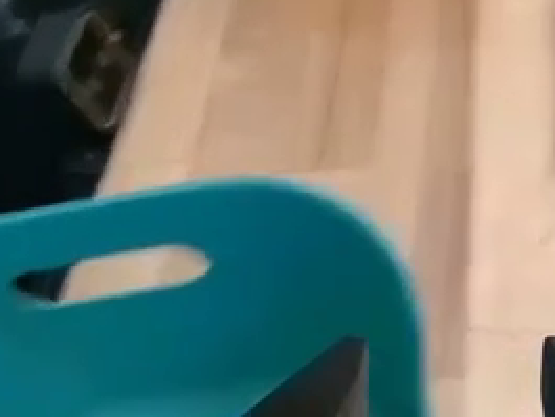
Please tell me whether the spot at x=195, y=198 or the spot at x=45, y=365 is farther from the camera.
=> spot at x=45, y=365
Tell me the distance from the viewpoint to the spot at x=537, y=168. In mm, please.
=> 296
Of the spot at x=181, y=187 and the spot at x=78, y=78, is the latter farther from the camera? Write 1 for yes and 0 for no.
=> 1
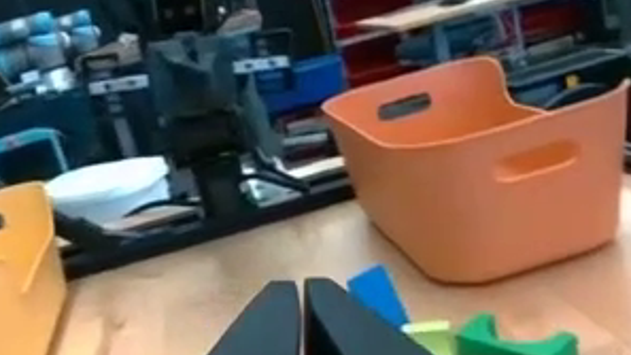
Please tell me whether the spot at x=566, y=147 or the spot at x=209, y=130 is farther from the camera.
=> spot at x=209, y=130
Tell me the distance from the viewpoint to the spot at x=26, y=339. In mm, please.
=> 509
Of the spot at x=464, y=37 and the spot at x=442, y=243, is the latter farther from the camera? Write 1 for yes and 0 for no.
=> 0
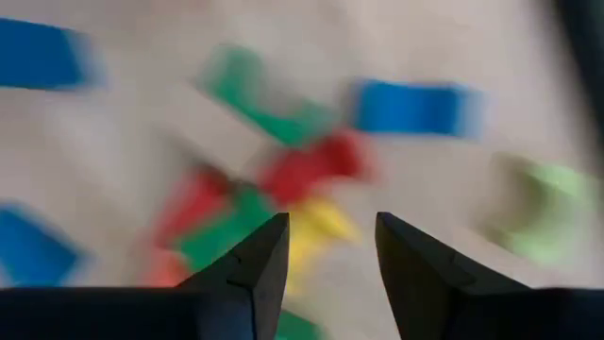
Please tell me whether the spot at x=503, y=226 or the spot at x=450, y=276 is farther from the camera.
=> spot at x=503, y=226
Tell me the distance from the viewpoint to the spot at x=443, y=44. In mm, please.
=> 192
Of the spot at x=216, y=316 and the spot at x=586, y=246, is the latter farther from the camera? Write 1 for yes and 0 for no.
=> 1
